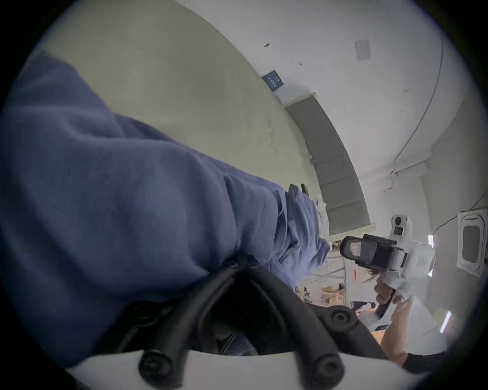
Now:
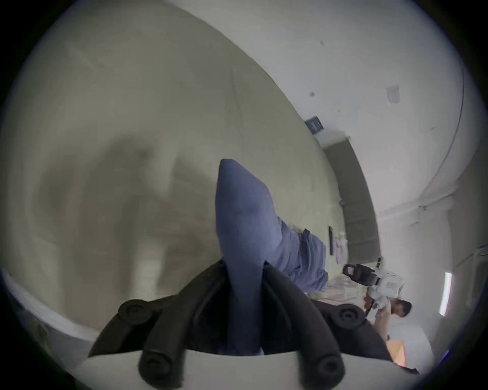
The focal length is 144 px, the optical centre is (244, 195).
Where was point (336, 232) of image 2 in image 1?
[312, 195]
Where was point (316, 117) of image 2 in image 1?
[274, 72]
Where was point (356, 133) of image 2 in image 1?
[322, 89]
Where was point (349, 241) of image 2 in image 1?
[327, 205]
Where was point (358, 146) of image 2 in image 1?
[325, 106]
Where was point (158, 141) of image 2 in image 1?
out of view
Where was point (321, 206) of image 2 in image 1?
[285, 152]
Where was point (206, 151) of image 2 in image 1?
out of view
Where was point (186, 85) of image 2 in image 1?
out of view
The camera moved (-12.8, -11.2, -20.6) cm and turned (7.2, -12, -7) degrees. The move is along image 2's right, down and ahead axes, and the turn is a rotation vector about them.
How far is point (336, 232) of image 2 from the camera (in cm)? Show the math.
In image 1: (312, 195)
Lens distortion: too large to triangulate
Depth by eye ≈ 75.5 cm
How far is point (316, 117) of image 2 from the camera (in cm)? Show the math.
In image 1: (274, 72)
Lens distortion: too large to triangulate
Depth by eye ≈ 108.5 cm
